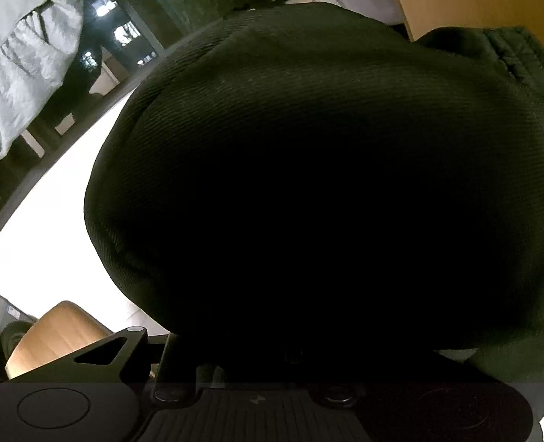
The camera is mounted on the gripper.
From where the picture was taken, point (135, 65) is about 1164 mm away.
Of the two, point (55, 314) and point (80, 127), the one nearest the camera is point (55, 314).
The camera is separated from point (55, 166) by 1096 mm.
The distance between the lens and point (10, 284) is 1099 mm.
